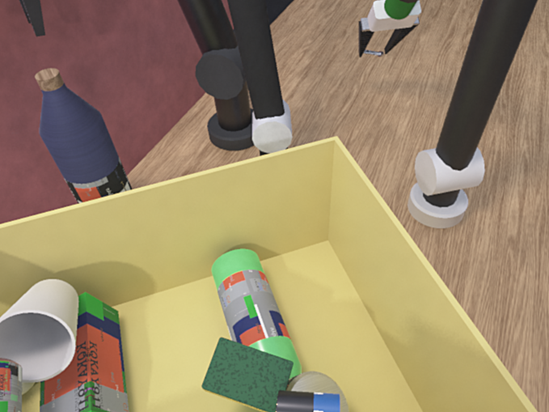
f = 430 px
[request] Which of these is closer to the viewer: the battery @ column 308, row 410 or the box @ column 87, row 388?
[reply] the battery
[request] Work out how far pixel column 49, row 365 is from the camera's viewpoint. In cm, please.
[reply] approx. 49.3 centimeters
[request] The cup @ column 37, row 331 closer than the sponge @ column 247, row 375? Return a boolean.
[reply] false
